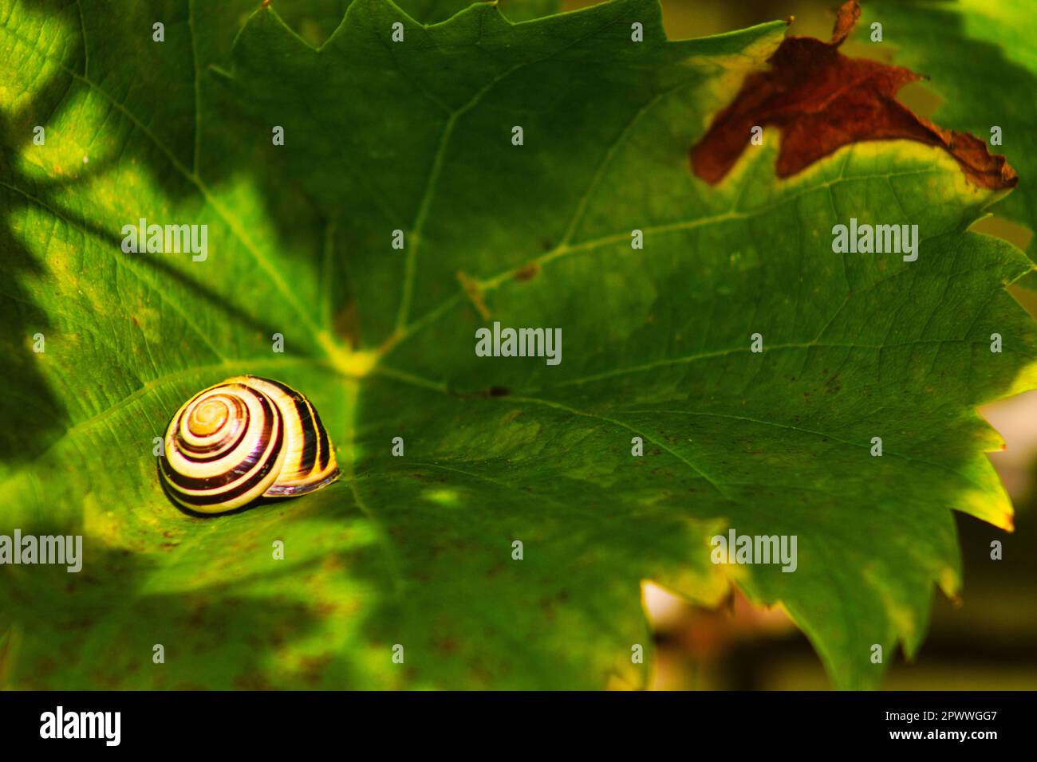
the snail shell depth estimate - 146 millimeters
the snail shell real width - 20 millimeters
